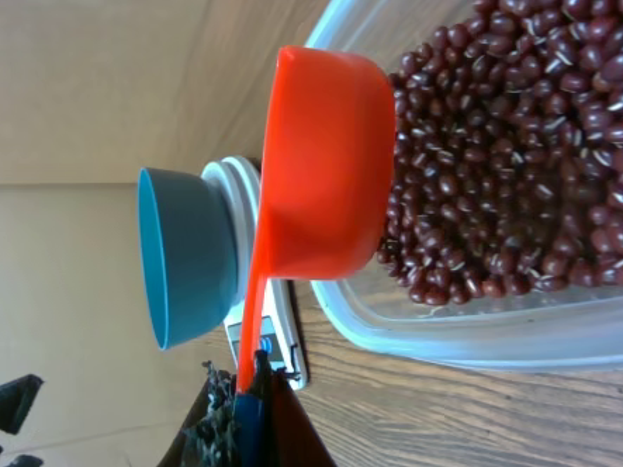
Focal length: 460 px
The point at (332, 11) appears at a camera distance of 0.150 metres.
The distance from the camera to the point at (414, 128) is 0.174 metres.
The distance from the point at (414, 128) to the point at (501, 59) is 0.038 metres.
Measured in 3D, the distance from the point at (356, 386) to the point at (291, 26) is 0.266 metres.
